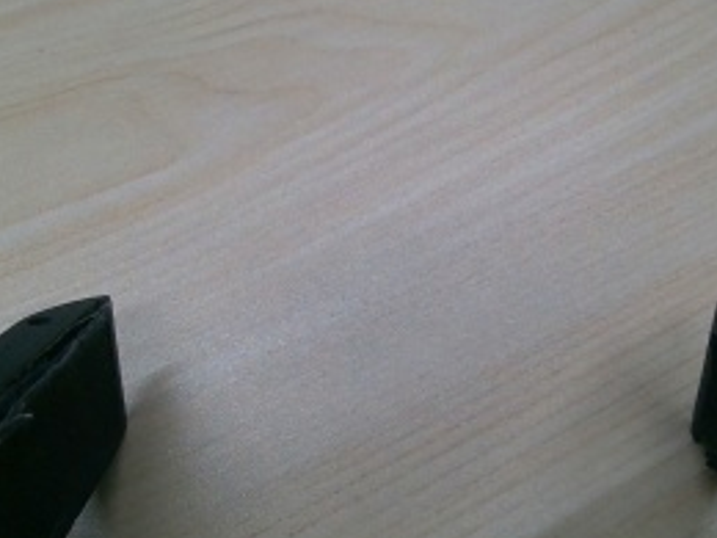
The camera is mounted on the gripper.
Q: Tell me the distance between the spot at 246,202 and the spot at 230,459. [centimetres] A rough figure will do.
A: 5 centimetres
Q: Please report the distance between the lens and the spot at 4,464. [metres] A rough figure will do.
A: 0.06 metres
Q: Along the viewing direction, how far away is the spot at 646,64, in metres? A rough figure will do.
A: 0.14 metres
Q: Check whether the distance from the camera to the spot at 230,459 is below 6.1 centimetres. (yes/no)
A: No
